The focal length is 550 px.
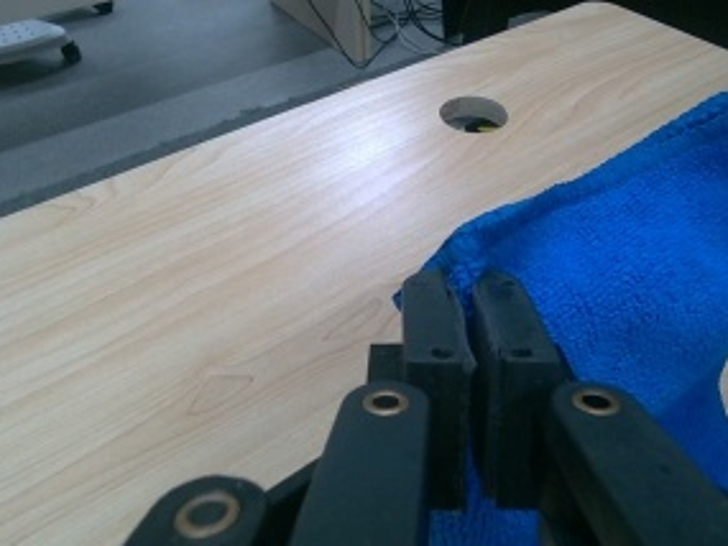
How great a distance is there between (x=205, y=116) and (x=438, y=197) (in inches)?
51.06

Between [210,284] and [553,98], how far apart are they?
28.9 centimetres

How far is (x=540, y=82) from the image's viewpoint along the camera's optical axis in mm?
430

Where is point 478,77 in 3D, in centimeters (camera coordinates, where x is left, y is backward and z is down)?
(-9.2, -43.6, -15.5)

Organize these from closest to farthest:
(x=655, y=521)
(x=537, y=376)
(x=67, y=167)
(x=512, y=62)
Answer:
(x=655, y=521), (x=537, y=376), (x=512, y=62), (x=67, y=167)

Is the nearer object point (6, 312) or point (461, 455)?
point (461, 455)

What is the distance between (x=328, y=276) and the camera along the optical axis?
0.297m

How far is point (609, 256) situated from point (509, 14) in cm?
158.8

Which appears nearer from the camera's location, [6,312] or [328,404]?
[328,404]

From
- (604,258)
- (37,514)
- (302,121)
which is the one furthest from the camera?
(302,121)

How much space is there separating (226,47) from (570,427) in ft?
6.221

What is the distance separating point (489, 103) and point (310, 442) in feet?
0.957

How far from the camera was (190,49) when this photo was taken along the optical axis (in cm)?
174.0

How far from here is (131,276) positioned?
0.302 meters

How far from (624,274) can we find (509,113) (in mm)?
311

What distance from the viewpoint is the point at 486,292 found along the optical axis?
0.097 metres

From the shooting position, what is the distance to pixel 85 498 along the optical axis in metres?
0.222

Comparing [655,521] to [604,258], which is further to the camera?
[604,258]

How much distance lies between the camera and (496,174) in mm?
352

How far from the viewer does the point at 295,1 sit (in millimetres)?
1852

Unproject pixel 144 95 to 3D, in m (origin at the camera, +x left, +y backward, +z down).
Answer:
(0.603, -1.569, -0.490)

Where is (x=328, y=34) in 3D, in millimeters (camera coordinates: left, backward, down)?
(110, -1774, -758)

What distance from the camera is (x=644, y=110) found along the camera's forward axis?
400 mm
